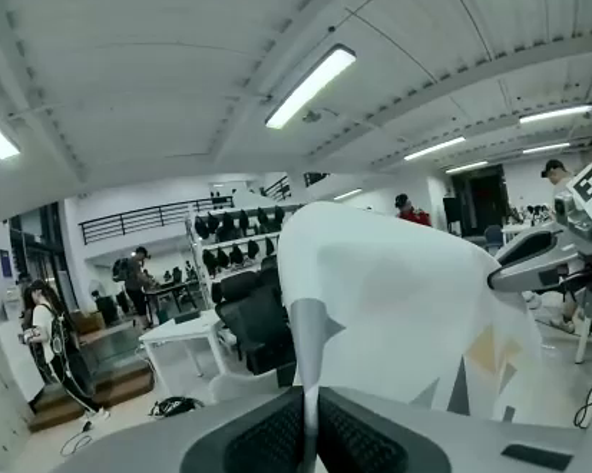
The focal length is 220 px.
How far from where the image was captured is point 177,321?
1.813 m

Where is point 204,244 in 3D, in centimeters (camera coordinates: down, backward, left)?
(7.7, -275.6, 119.5)

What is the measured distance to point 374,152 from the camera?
15.961 ft

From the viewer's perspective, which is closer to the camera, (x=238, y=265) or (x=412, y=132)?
(x=238, y=265)

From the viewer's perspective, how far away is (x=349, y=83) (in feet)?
7.719

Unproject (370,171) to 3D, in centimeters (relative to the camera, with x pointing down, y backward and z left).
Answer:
(-174.3, -547.6, -189.6)

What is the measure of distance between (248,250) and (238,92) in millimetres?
1858

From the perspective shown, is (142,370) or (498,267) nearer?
(498,267)

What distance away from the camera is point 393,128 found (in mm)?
3699

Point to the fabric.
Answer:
[390, 300]

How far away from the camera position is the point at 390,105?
2.882 metres

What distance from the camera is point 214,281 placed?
8.803 ft

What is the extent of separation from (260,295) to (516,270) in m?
1.778

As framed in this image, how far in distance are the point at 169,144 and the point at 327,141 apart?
8.508 ft

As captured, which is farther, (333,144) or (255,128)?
(333,144)

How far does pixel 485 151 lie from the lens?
4.944 meters

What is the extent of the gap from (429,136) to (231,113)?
13.186 ft

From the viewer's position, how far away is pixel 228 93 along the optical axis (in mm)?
1997
